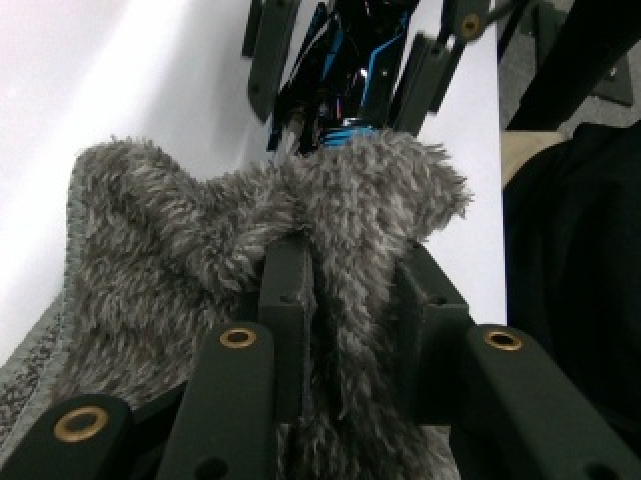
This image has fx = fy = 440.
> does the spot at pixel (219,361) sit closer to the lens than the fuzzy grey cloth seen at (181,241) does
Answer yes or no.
Yes
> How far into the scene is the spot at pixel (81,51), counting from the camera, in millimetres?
193mm
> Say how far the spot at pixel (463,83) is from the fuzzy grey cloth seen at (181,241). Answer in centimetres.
19.7cm
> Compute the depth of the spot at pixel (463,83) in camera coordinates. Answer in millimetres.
236mm
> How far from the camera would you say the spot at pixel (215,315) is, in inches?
3.7in
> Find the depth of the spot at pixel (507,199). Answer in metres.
0.339m
